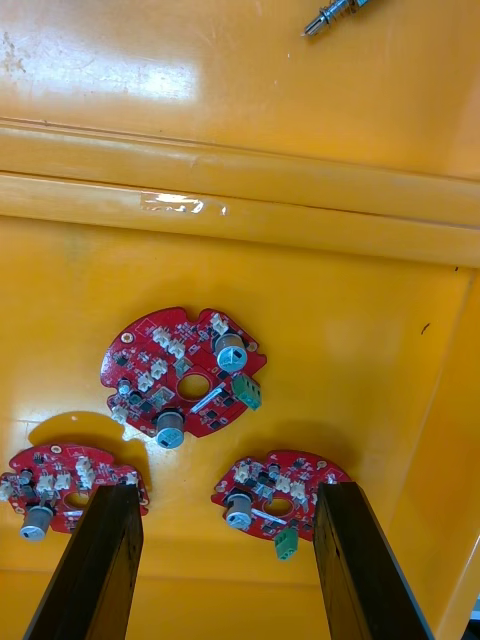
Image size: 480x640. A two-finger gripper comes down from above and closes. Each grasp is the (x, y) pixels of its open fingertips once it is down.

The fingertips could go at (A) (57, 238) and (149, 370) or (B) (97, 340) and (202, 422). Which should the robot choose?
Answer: B

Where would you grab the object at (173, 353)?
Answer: [[129, 434], [264, 381]]

